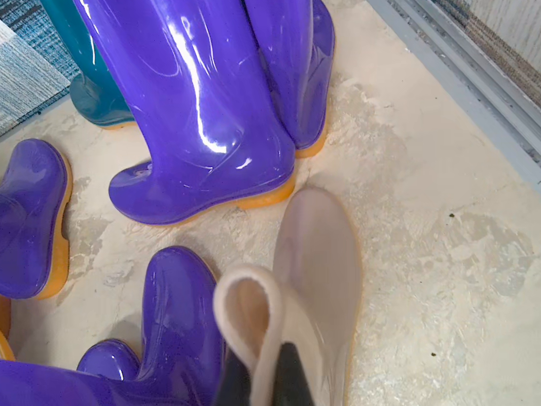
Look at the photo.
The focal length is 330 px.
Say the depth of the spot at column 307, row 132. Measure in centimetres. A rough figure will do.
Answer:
Around 36 centimeters
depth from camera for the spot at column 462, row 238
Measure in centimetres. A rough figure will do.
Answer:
Around 32 centimeters
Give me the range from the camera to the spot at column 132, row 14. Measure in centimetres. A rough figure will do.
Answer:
Around 28 centimeters
